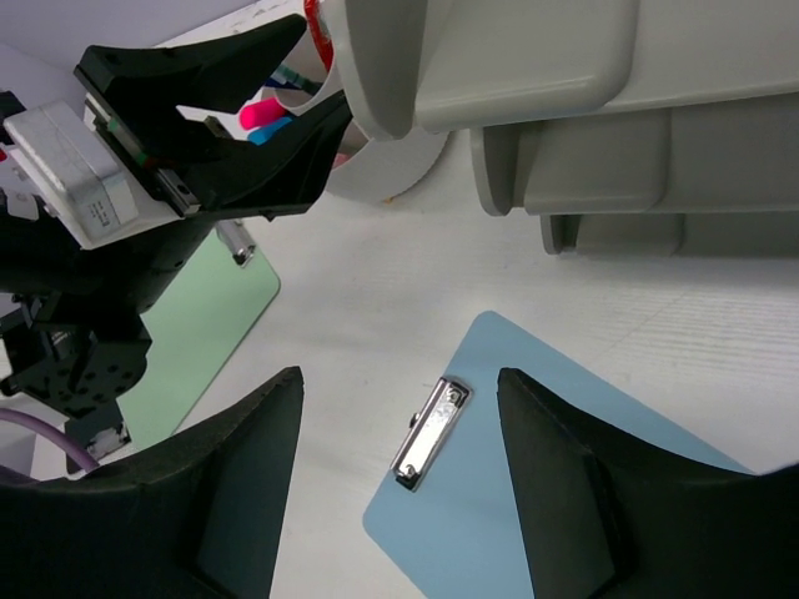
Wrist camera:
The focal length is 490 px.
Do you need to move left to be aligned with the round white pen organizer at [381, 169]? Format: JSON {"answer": true}
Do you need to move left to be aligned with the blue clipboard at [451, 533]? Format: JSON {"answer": false}
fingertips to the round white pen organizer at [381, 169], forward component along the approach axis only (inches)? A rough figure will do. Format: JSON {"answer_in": 10}
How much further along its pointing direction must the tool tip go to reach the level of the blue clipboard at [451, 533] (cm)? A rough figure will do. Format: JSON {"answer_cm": 4}
